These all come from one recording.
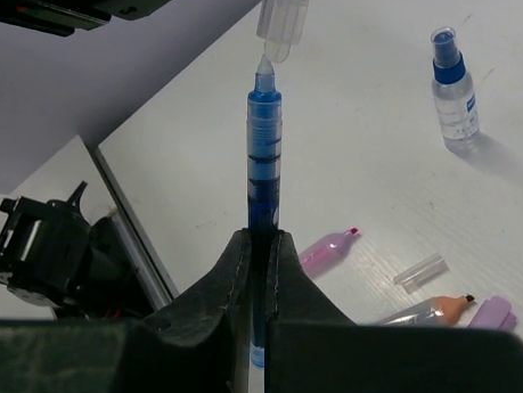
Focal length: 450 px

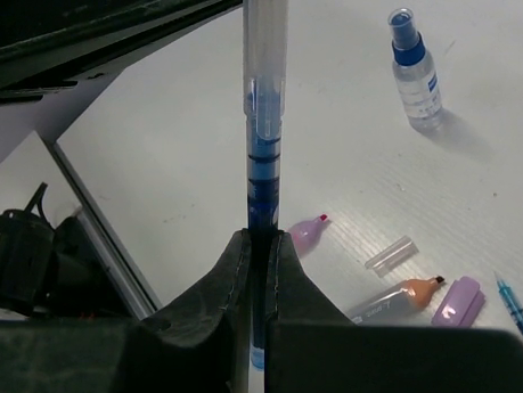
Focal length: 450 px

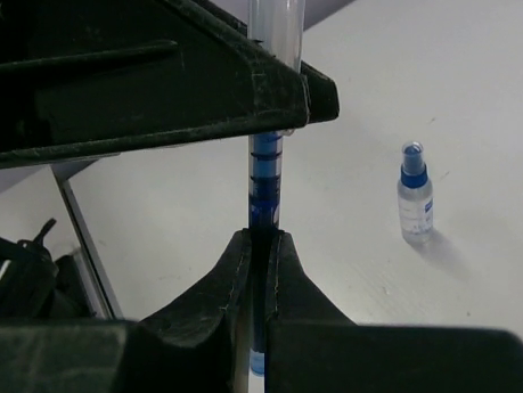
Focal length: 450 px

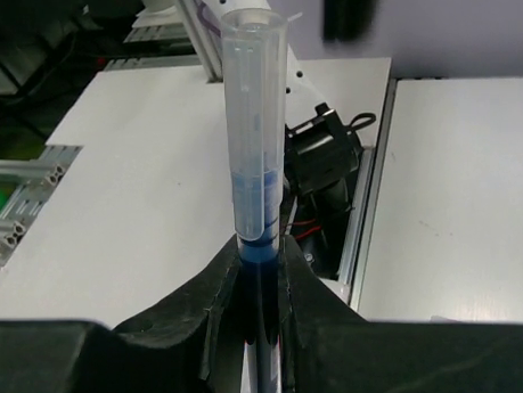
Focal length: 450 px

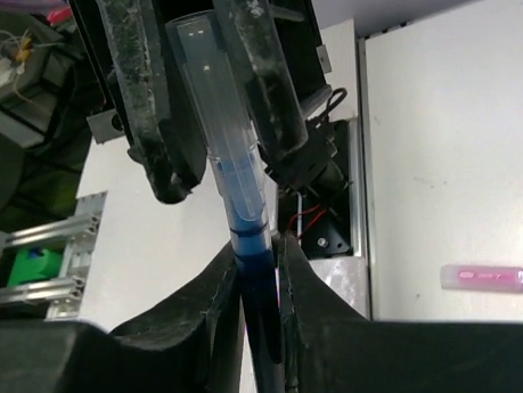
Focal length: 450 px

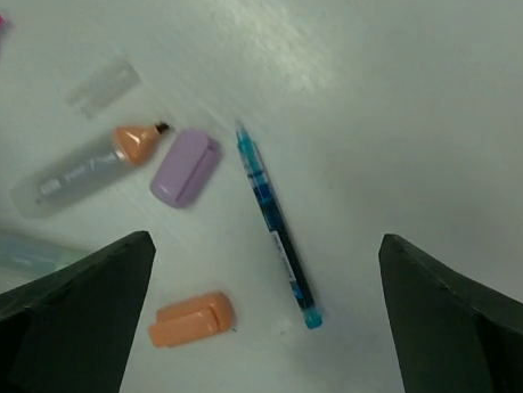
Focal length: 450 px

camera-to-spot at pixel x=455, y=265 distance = 23.5 centimeters.
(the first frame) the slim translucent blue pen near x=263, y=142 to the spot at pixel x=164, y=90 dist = 57.9 centimeters.
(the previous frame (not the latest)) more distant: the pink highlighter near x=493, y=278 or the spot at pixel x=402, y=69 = The spot at pixel x=402, y=69.
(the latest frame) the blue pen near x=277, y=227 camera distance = 24.4 centimeters.
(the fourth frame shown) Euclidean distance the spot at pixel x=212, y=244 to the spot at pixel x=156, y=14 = 69.9 centimeters.
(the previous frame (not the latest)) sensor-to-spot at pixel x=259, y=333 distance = 12.1 centimeters.
